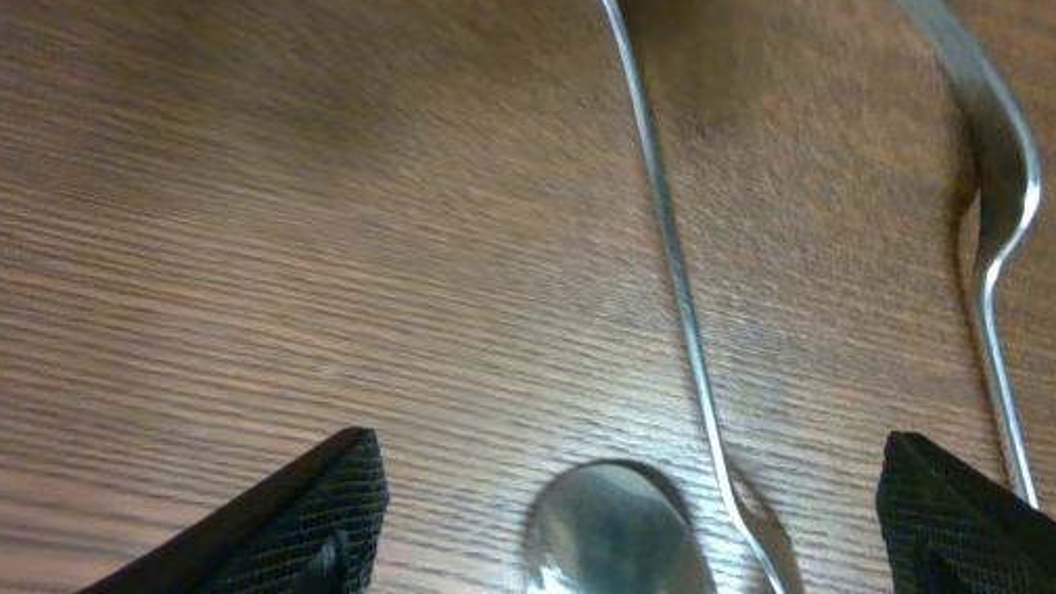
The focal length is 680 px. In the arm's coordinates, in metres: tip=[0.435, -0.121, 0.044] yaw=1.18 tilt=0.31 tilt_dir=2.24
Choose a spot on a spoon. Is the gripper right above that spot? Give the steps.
Spoon: at (1002, 141)
Spot straight below the gripper: (585, 337)
Error right in the image ≈ 0.092 m
Error up in the image ≈ 0.042 m
Image right, in the arm's axes = (cos(yaw), sin(yaw)) = (cos(1.18), sin(1.18)) = (0.381, 0.925)
Image up, in the arm's axes = (-sin(yaw), cos(yaw)) = (-0.925, 0.381)
Move = error right × image right + error up × image up = 0.092 × (0.381, 0.925) + 0.042 × (-0.925, 0.381) = (-0.004, 0.101) m
New position = tip + move = (0.435, -0.121) + (-0.004, 0.101) = (0.431, -0.020) m
Length of the move = √((-0.004)² + 0.101²) = 0.101 m
Lined up (within 0.02 m)? 0.101 ≥ 0.02, so no
